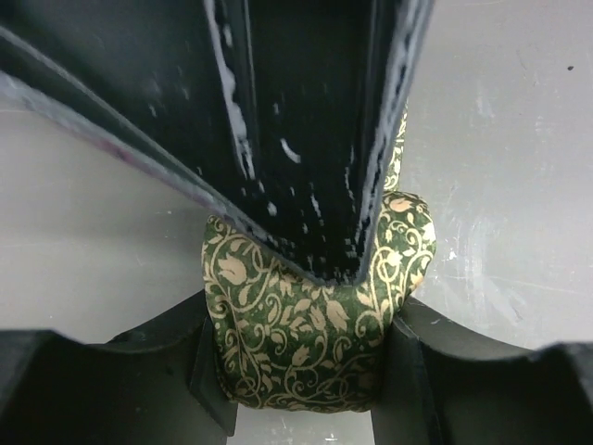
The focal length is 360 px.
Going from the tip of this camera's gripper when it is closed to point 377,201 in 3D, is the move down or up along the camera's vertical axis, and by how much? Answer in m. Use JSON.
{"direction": "up", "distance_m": 0.023}

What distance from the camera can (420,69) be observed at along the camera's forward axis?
152 mm

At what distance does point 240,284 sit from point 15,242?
0.408ft

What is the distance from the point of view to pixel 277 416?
0.156 m

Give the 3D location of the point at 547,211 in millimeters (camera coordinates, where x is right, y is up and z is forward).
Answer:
(106, 5, 154)

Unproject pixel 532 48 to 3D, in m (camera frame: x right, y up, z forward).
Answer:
(0.098, 0.074, 0.152)

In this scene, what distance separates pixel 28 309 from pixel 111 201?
0.192 ft

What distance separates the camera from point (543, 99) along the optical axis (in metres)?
0.153

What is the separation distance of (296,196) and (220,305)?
0.128 ft

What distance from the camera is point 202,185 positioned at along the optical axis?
0.061 m

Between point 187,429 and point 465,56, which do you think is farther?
point 465,56

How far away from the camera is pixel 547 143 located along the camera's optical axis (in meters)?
0.153

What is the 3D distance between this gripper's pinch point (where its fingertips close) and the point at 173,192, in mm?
63

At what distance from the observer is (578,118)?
0.503ft

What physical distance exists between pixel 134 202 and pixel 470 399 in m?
0.142

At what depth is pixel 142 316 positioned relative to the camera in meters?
0.153

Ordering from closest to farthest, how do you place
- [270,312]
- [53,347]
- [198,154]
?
[53,347], [198,154], [270,312]

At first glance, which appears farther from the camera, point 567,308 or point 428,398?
point 567,308

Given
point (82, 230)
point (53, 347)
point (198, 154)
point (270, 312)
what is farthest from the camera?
point (82, 230)

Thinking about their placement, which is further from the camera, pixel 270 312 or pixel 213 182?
pixel 270 312

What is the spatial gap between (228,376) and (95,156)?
11.3 centimetres

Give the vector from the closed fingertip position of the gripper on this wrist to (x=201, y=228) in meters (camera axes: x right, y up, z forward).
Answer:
(-0.043, 0.017, 0.003)

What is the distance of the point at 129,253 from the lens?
6.00 inches

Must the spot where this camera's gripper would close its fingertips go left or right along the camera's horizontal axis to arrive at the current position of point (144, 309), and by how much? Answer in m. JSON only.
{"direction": "left", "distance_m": 0.068}

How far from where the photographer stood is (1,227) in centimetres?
15.1

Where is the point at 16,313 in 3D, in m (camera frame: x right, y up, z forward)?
(-0.122, -0.039, 0.153)

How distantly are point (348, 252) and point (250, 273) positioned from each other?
2.7 centimetres
